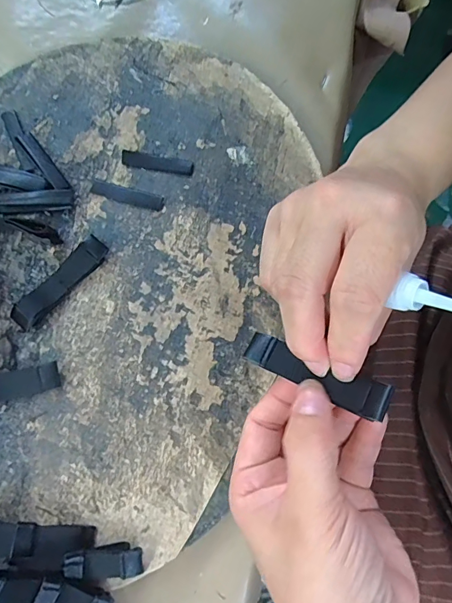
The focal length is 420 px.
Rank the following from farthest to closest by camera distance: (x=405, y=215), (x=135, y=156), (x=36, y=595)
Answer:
(x=135, y=156), (x=36, y=595), (x=405, y=215)

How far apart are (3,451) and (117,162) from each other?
0.19 meters

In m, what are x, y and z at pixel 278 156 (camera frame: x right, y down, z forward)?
(0.035, -0.098, 0.284)

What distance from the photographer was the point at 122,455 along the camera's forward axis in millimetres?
244

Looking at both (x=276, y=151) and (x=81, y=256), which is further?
(x=276, y=151)

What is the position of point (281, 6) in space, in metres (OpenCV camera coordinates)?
(0.042, -0.223, 0.317)

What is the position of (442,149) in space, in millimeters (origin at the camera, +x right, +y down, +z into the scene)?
(117, -82, 229)

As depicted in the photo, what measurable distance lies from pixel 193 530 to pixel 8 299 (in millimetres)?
175

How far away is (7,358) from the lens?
0.25 metres

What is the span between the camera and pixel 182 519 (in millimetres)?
238

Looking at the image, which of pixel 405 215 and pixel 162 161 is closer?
pixel 405 215

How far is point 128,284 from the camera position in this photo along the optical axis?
26.4cm

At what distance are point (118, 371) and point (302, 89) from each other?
0.23m

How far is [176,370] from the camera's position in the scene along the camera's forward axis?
0.836ft

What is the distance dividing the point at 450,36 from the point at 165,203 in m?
1.20

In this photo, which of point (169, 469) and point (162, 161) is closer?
point (169, 469)

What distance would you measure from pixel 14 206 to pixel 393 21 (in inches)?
13.00

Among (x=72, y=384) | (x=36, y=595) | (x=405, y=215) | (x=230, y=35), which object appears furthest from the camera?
(x=230, y=35)

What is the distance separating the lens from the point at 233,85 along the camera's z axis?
0.29 meters

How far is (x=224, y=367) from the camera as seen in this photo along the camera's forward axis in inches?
10.05

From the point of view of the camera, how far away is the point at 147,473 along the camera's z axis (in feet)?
0.80

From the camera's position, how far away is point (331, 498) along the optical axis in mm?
164

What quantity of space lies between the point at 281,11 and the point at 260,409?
29.3 cm
